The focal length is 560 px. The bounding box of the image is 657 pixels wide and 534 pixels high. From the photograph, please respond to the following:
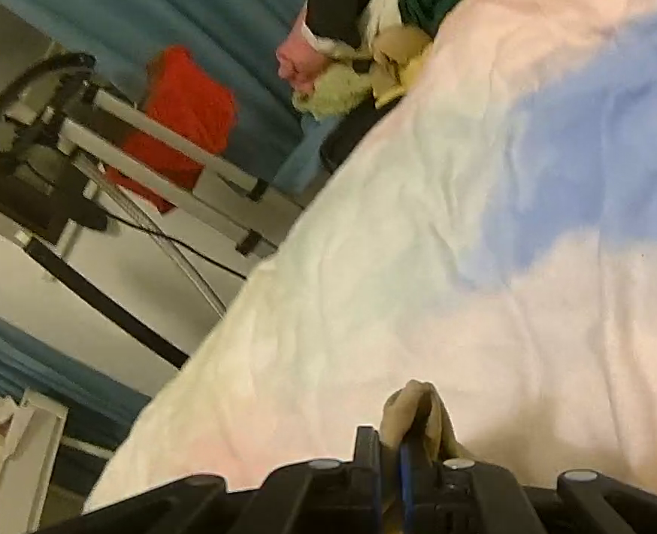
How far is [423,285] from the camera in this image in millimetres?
289

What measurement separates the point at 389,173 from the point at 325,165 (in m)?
0.774

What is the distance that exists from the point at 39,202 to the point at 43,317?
371 mm

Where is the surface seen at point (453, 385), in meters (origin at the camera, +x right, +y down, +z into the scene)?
(0.054, 0.051, 0.234)

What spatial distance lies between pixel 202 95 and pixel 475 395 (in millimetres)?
941

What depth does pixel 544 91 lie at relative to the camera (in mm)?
277

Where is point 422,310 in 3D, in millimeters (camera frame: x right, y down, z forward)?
(48, 22, 281)

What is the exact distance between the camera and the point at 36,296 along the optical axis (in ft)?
5.378

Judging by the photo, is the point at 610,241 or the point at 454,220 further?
the point at 454,220

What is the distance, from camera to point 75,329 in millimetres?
1708

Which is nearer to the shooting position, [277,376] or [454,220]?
[454,220]

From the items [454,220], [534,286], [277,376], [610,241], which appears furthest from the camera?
[277,376]

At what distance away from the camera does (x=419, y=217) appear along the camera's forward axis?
32.0 cm

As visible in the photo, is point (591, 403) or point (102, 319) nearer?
point (591, 403)

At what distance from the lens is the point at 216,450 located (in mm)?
394

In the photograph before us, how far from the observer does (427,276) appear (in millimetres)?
291

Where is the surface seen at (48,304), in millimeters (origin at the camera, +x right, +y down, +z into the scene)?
(-917, 106, 1657)

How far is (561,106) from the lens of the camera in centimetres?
26.1

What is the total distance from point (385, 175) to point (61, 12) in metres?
1.196

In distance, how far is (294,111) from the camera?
4.505 ft

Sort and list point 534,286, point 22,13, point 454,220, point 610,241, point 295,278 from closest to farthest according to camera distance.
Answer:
point 610,241
point 534,286
point 454,220
point 295,278
point 22,13

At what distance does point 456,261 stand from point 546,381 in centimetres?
9.4

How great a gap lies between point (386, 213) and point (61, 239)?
151.4 cm
